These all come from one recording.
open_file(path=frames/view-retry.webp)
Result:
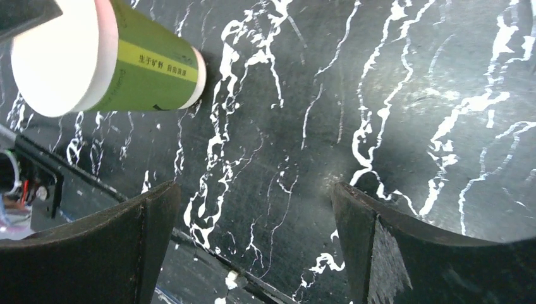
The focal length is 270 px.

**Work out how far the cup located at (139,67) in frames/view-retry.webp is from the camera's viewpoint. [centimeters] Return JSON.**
{"estimate_cm": 17.8}

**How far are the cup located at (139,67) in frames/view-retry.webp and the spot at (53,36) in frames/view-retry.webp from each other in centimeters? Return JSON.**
{"estimate_cm": 4.8}

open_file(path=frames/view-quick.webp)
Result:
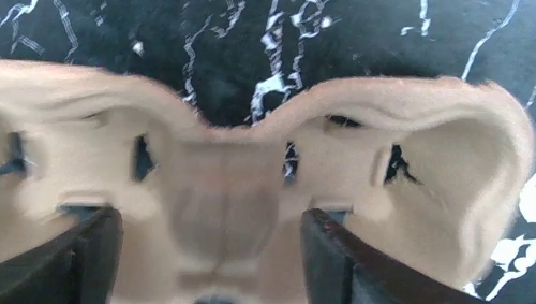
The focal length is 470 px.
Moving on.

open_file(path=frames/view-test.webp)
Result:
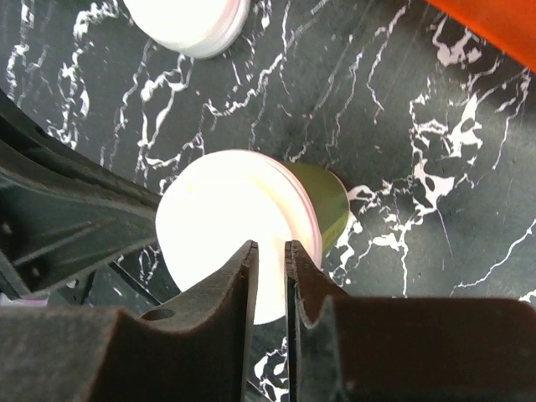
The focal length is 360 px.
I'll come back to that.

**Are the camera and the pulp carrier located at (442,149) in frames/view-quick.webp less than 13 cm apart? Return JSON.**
{"estimate": false}

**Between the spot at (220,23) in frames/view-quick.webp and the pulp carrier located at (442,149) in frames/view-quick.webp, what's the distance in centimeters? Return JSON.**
{"estimate_cm": 12.1}

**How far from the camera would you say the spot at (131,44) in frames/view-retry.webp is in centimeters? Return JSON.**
{"estimate_cm": 16.7}

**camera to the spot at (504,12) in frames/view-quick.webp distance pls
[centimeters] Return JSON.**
{"estimate_cm": 20.2}

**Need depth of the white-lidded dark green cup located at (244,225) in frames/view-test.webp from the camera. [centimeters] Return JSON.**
{"estimate_cm": 16.7}

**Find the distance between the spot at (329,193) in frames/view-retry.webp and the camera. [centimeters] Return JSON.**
{"estimate_cm": 22.0}

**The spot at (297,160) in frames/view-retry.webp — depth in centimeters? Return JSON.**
{"estimate_cm": 23.0}

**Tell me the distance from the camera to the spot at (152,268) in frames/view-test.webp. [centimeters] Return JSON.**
{"estimate_cm": 37.5}

